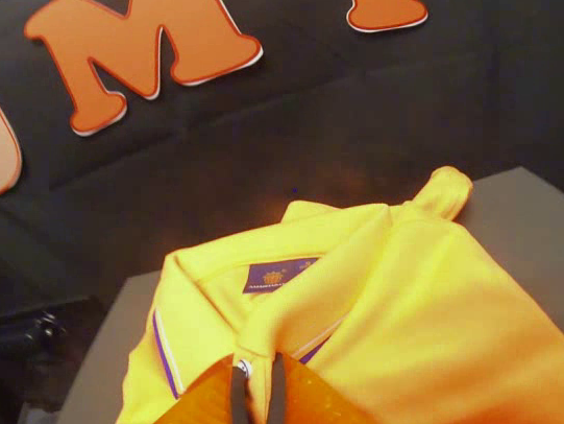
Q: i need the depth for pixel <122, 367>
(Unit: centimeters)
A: Somewhere near 20.5 cm.
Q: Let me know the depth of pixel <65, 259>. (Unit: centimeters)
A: 73.4 cm from the camera.
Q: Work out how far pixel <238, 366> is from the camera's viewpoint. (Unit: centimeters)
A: Around 12.6 cm.
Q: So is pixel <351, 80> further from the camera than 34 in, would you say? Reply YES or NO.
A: NO
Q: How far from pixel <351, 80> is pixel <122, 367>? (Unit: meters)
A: My estimate is 0.570 m.
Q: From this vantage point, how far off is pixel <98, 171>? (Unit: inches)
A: Somewhere near 24.3 in.
